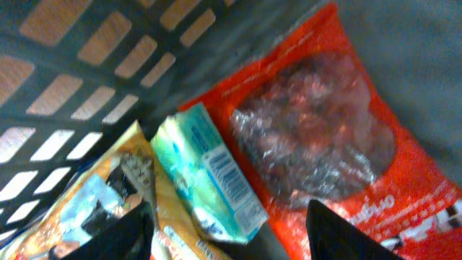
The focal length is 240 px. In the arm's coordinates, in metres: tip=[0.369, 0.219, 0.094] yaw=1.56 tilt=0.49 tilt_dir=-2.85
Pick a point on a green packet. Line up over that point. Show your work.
Green packet: at (212, 186)
Spot straight below the gripper: (246, 178)
Error right in the image ≈ -0.015 m
Error up in the image ≈ 0.003 m
Image right, in the arm's axes = (cos(yaw), sin(yaw)) = (cos(1.56), sin(1.56)) = (0.011, 1.000)
Image up, in the arm's axes = (-sin(yaw), cos(yaw)) = (-1.000, 0.011)
Move = error right × image right + error up × image up = -0.015 × (0.011, 1.000) + 0.003 × (-1.000, 0.011) = (-0.003, -0.015) m
Target = tip + move = (0.369, 0.219) + (-0.003, -0.015) = (0.366, 0.204) m
Distance to move = √((-0.003)² + (-0.015)²) = 0.015 m
Lined up to begin with (within 0.02 m)? 0.015 < 0.02, so yes
